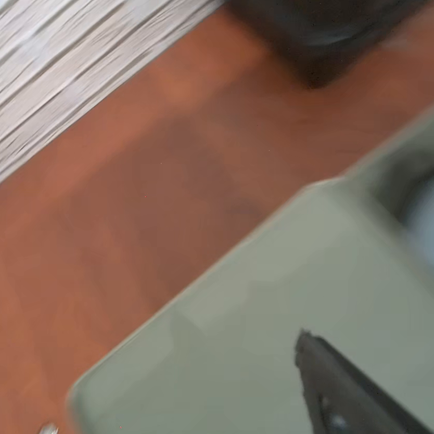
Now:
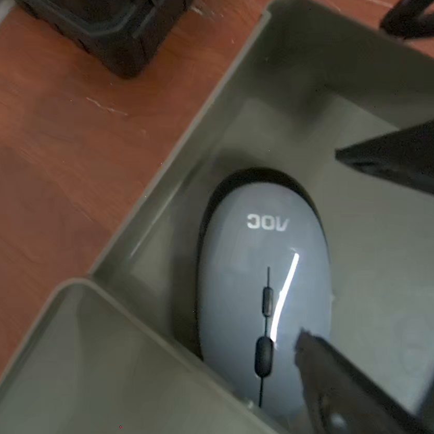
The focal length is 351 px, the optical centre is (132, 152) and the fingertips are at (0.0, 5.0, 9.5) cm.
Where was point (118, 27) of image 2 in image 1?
[330, 42]
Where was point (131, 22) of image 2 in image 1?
[345, 39]
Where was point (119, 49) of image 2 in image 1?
[321, 61]
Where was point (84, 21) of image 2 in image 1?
[303, 30]
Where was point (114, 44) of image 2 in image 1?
[319, 55]
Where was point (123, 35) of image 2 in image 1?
[332, 49]
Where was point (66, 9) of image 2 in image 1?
[292, 18]
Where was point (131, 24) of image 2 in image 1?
[344, 41]
